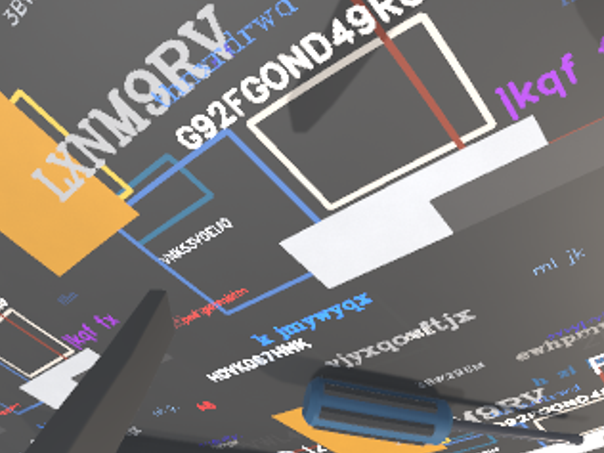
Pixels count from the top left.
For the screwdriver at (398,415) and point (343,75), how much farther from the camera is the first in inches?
About 3.5 in further away.
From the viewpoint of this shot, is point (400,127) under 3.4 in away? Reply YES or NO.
NO
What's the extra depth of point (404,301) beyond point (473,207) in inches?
Just about 1.4 in.
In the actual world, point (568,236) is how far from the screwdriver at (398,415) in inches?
4.4 in or so.
